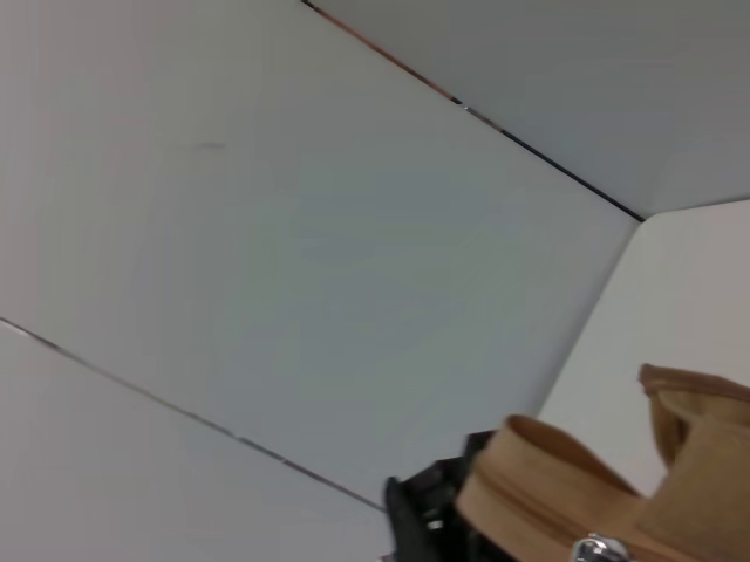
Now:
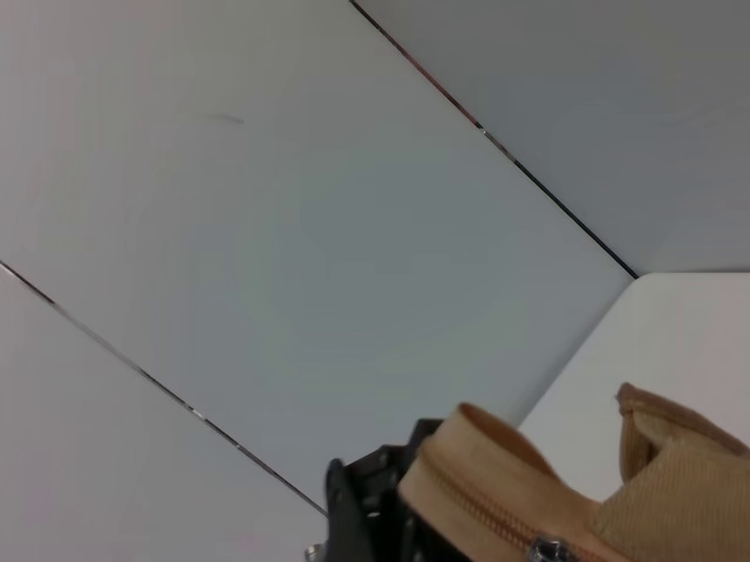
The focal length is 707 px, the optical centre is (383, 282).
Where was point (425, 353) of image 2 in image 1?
[447, 335]
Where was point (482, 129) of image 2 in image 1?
[462, 105]
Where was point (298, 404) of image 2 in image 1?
[332, 409]
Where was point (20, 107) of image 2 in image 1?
[5, 171]
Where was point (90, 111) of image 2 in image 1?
[74, 162]
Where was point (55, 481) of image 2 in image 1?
[113, 526]
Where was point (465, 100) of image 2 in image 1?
[440, 78]
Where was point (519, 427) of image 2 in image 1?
[552, 391]
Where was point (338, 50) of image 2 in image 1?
[304, 54]
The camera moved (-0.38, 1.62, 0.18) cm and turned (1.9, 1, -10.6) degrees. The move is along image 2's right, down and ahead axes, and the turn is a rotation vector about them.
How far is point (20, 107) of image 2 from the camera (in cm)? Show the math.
In image 1: (5, 171)
Lens distortion: small
With the camera's turn undone = (5, 171) rotated by (-1.9, -1, 10.6) degrees = (16, 125)
Disparity in y = 125 - 107 = 18 px
Pixels from centre = 125 - 282 = -157 px
Depth = (focal length * move down - pixels from centre * move ahead) / disparity = (707 * 1.62 - (-157) * 0.18) / 18 = (1145.34 - (-28.26)) / 18 = 1173.6 / 18 = 65.2 cm
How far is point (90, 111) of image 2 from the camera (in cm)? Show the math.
In image 1: (74, 162)
Lens distortion: small
With the camera's turn undone = (74, 162) rotated by (-1.9, -1, 10.6) degrees = (87, 129)
Disparity in y = 129 - 111 = 18 px
Pixels from centre = 129 - 282 = -153 px
Depth = (focal length * move down - pixels from centre * move ahead) / disparity = (707 * 1.62 - (-153) * 0.18) / 18 = (1145.34 - (-27.54)) / 18 = 1172.88 / 18 = 65.2 cm
